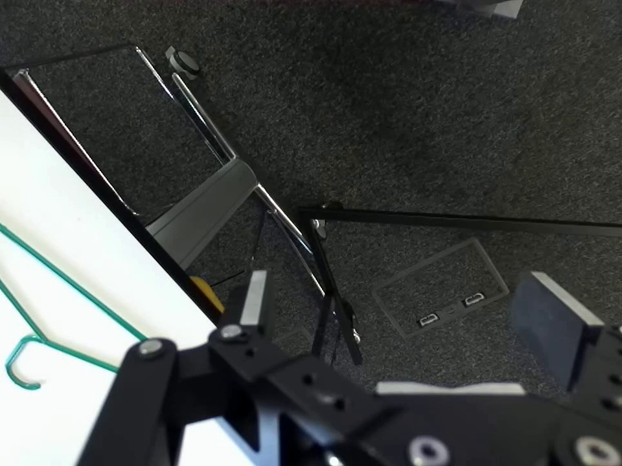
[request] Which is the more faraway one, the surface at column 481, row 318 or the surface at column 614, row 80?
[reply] surface at column 481, row 318
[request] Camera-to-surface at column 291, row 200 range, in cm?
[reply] 127
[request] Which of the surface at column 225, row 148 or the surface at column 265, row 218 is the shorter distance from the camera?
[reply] surface at column 225, row 148
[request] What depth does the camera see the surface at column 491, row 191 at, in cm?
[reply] 117
